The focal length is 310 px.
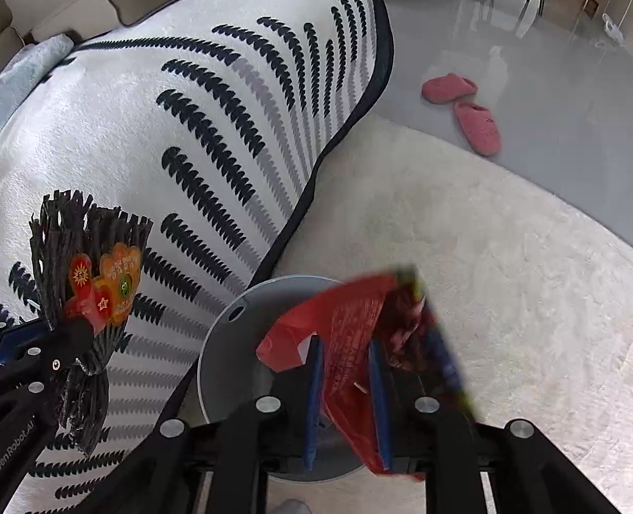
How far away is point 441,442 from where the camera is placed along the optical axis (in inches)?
2.35

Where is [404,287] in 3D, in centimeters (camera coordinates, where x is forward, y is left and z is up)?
(14.8, -4.3, -1.5)

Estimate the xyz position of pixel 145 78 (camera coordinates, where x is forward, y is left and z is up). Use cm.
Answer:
(28.0, 20.3, 20.7)

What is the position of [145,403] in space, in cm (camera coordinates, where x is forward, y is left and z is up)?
(36.4, 25.0, -20.5)

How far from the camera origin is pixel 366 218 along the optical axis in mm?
679

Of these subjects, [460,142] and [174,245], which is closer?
[174,245]

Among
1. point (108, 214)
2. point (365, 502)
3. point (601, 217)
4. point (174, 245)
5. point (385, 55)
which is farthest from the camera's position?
point (601, 217)

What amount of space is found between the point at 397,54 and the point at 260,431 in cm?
129.1

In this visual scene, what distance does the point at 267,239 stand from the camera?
482 millimetres

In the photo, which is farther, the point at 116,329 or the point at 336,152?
the point at 336,152

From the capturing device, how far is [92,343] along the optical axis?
0.133m

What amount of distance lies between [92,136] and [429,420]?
36.6 centimetres

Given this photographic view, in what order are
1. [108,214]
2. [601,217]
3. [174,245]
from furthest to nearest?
[601,217]
[174,245]
[108,214]

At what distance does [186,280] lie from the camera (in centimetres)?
37.8

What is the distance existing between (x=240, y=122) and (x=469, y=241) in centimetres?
54.2

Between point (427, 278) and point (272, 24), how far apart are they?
540 millimetres

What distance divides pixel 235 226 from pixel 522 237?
64.2 cm

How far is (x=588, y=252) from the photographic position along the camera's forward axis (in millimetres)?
599

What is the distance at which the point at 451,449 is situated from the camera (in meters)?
0.057

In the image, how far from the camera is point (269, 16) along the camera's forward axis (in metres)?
0.343

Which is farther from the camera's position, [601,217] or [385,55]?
[601,217]

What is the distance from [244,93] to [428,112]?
69.8 centimetres

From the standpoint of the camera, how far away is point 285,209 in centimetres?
48.8
